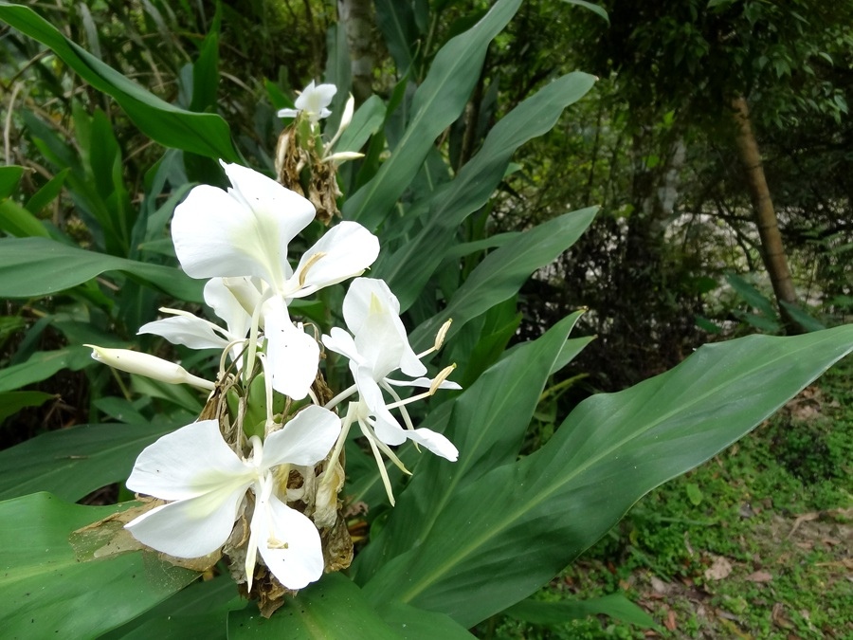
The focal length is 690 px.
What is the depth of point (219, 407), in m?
0.29
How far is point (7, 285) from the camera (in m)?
0.39
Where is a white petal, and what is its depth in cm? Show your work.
Location: (240, 228)
Edges: (175, 241), (314, 210)
Size in the image = sqrt((314 - 175)^2 + (241 - 210)^2) = 142 px
Real size: about 5.7 cm
Distance = focal length * real size / size in the image = 690 * 5.7 / 142 = 27.7 cm
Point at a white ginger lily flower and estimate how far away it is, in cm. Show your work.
Location: (263, 255)
Edges: (208, 185), (317, 361)
Size in the image = sqrt((317 - 208)^2 + (361 - 185)^2) = 207 px
Real size: about 8.3 cm
Distance = focal length * real size / size in the image = 690 * 8.3 / 207 = 27.7 cm
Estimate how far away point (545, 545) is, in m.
0.36
